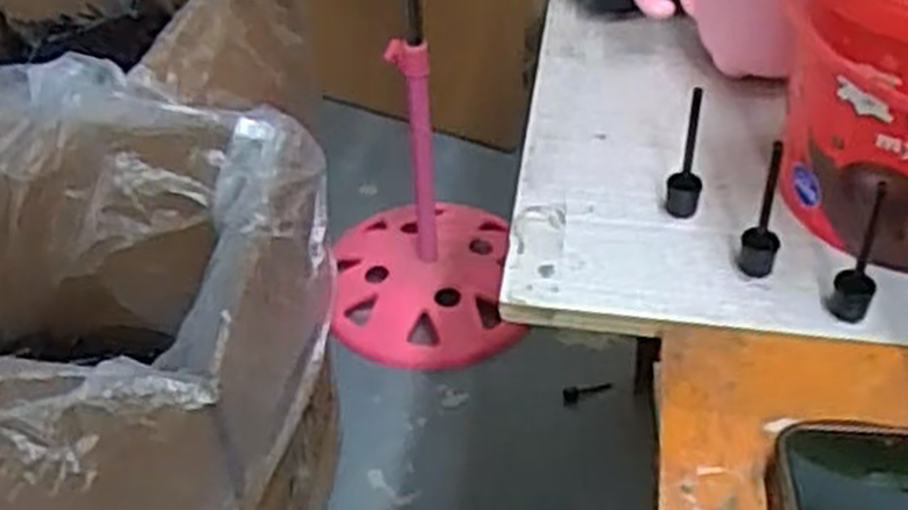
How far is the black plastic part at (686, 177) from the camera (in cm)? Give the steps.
Edges: (695, 86), (681, 220)
Real size ≈ 5.7 cm
Size in pixels = √((695 − 681)² + (220 − 86)²) = 135 px
Focal length ≈ 1060 px
Depth = focal length × real size ÷ size in pixels = 1060 × 5.7 ÷ 135 = 44.8 cm
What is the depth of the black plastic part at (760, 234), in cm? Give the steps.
Edges: (783, 143), (743, 275)
Real size ≈ 5.4 cm
Size in pixels = √((783 − 743)² + (275 − 143)²) = 138 px
Depth = focal length × real size ÷ size in pixels = 1060 × 5.4 ÷ 138 = 41.5 cm
